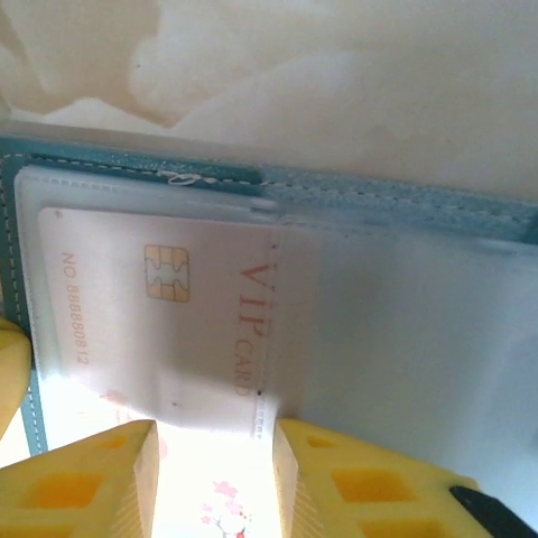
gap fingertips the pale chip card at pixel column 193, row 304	3.1 centimeters.
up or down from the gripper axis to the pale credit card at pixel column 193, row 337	Up.
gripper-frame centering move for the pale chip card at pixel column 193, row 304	Left by 0.5 centimeters, up by 3.0 centimeters.
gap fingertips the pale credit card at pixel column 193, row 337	2.3 centimeters.
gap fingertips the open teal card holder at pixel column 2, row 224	6.5 centimeters.
